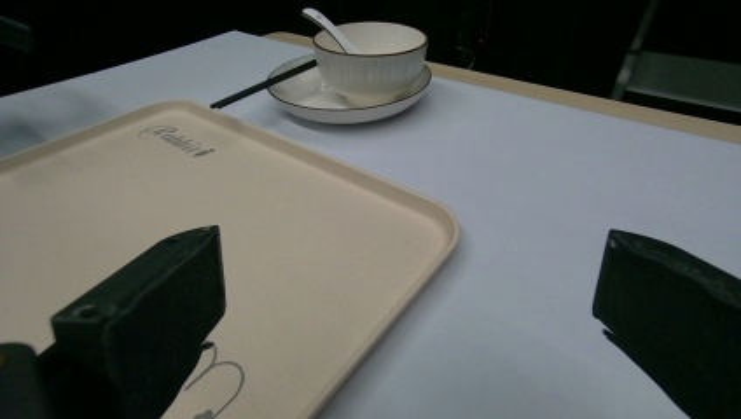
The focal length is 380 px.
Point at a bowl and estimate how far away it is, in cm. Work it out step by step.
Location: (374, 74)
Opposite edges: (317, 62), (423, 62)
Size in the image = 423 - 317 = 106 px
Physical size ~ 10.4 cm
Depth = focal length * physical size / size in the image = 380 * 10.4 / 106 = 37.3 cm
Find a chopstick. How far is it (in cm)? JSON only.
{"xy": [219, 105], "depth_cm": 36.5}
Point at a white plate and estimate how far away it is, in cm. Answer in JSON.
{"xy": [311, 93], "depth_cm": 42.7}
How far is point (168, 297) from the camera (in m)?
0.067
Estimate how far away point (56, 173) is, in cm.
33.6
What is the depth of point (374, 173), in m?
0.320
